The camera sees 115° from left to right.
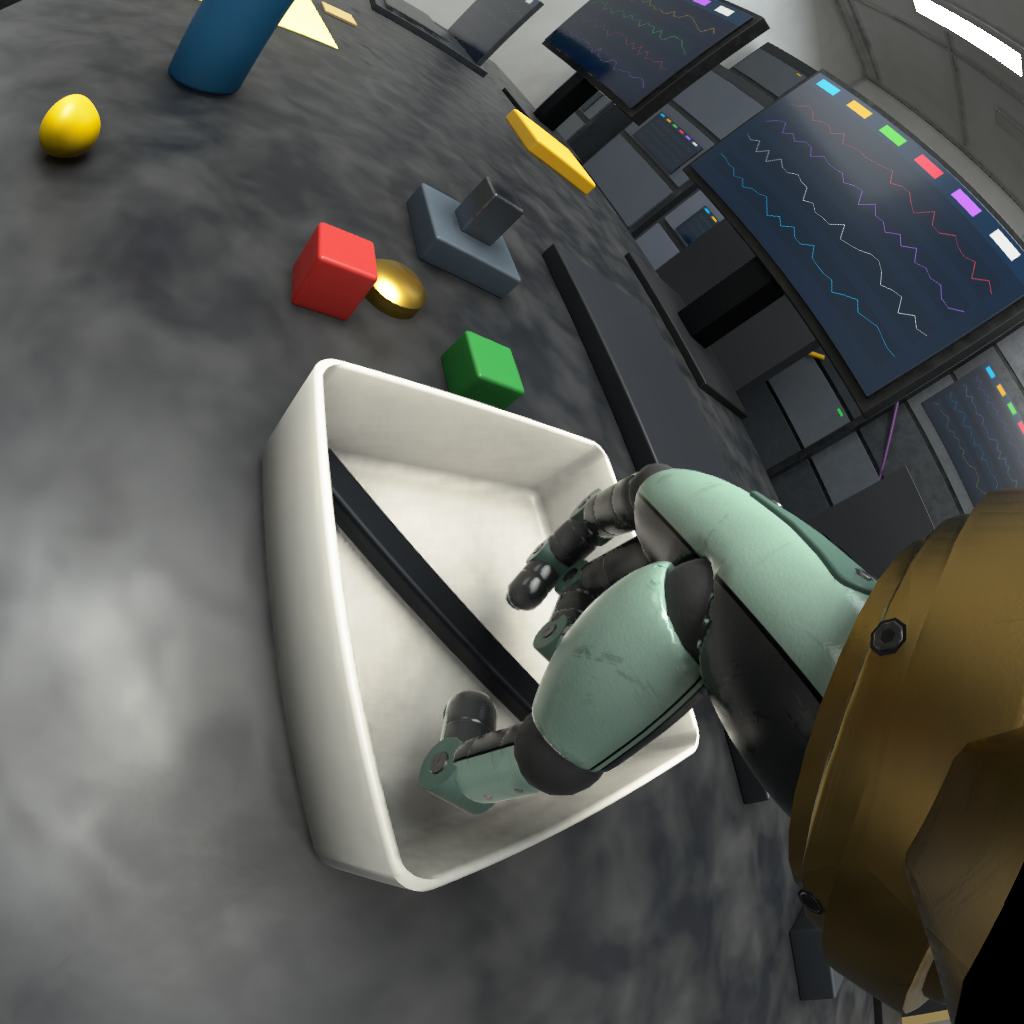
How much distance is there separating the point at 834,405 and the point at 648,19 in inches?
71.42

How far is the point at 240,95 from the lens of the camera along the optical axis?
0.747 feet

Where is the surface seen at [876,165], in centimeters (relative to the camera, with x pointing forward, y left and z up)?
(43.7, -47.9, 45.6)

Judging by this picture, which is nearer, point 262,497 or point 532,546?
point 262,497

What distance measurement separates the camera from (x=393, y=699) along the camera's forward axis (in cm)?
14.1

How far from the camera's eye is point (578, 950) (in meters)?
0.136

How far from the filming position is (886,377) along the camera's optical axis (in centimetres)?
45.2

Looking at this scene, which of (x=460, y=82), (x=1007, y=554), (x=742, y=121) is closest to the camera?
(x=1007, y=554)

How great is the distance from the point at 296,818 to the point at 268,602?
60 millimetres

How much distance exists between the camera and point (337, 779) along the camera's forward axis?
0.093m

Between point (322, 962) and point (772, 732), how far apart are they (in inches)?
4.90

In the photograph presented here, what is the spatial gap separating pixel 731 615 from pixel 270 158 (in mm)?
315

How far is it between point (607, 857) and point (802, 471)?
93.68 inches

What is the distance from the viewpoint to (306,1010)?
7.7cm

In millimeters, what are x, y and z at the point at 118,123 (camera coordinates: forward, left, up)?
(148, 200, 197)

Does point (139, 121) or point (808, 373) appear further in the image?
point (808, 373)

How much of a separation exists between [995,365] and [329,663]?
8.562 feet

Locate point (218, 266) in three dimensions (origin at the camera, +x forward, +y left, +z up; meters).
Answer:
(0.166, 0.119, 0.100)

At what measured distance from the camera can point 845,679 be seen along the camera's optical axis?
43 mm

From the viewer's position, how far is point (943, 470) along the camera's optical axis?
5.373 ft

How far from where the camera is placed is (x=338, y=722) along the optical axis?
9.4 centimetres

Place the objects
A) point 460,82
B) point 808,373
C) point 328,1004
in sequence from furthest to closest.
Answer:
point 808,373, point 460,82, point 328,1004

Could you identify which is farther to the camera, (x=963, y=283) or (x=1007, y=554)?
(x=963, y=283)
